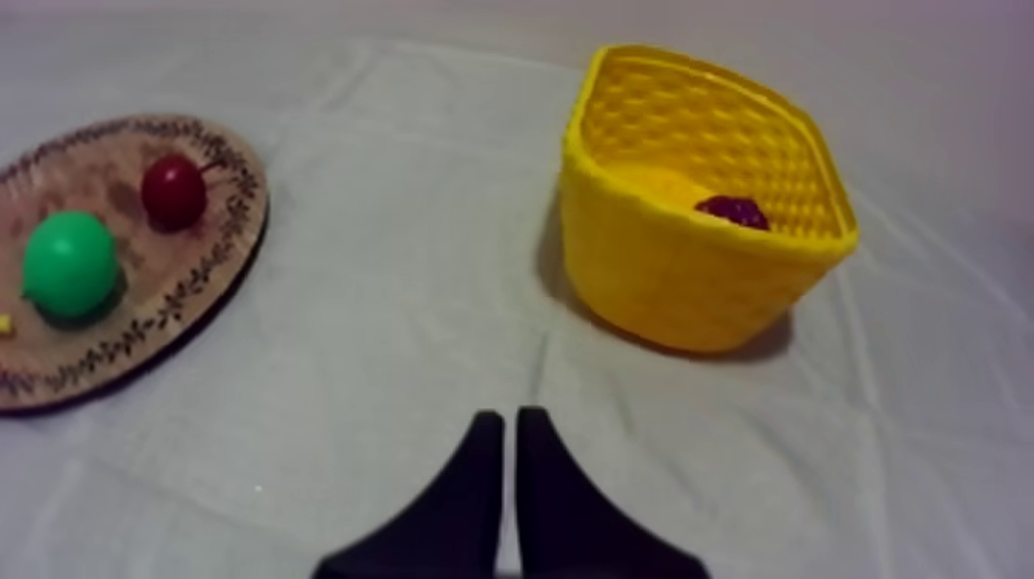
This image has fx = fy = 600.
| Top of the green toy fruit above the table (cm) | 6 |
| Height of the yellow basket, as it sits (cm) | 11 |
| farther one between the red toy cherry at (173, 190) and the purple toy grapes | purple toy grapes |
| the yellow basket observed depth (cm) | 47 |
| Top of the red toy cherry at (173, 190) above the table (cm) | 4 |
